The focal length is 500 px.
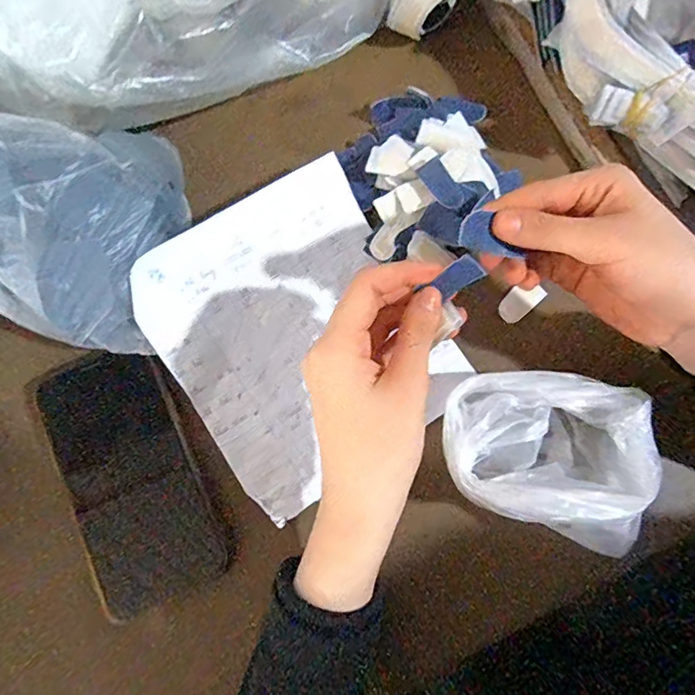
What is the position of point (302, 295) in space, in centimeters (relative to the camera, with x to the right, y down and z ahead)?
(-3.2, -3.7, 35.2)

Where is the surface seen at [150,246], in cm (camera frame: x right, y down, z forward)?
(-12.5, -6.5, 32.1)

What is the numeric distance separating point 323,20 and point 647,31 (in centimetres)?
21.6

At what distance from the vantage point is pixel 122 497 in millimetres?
344

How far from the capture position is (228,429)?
33.5 cm

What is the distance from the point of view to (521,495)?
269mm

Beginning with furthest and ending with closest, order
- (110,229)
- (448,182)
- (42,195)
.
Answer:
(448,182) > (110,229) > (42,195)

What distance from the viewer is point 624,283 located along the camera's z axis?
0.244 meters

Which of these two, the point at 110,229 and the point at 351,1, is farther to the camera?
the point at 351,1

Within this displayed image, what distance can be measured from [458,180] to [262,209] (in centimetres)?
13.7

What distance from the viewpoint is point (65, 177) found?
27.6cm

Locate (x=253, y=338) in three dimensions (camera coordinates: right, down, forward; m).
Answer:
(-0.064, -0.006, 0.347)

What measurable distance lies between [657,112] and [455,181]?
0.439ft

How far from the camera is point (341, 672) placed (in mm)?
346

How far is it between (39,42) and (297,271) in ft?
0.619

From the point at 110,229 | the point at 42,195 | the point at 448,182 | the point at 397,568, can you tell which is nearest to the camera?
the point at 42,195

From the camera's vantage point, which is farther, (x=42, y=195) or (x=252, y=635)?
(x=252, y=635)

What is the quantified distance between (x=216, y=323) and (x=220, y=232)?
0.200 feet

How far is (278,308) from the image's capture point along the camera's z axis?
34.9cm

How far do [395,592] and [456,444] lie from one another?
163 millimetres

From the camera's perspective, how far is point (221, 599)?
1.149 ft

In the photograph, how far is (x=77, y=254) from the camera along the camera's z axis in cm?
29.4
